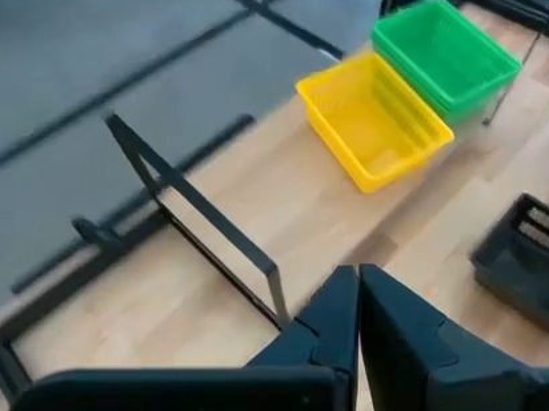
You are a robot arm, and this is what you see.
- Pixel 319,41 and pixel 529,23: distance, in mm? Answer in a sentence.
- From pixel 319,41 to pixel 529,23 it is 1465mm.
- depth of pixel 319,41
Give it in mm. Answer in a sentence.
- Pixel 319,41 sits 2053mm from the camera.
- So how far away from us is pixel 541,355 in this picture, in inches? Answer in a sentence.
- The estimated depth of pixel 541,355 from the camera is 16.0in.
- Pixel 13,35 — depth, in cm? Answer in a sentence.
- The distance between the lens and pixel 13,35 is 233.9cm.
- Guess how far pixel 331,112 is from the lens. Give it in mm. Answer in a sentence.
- From where the picture was taken, pixel 331,112 is about 545mm away.
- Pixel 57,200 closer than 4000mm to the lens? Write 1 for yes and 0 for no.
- 1
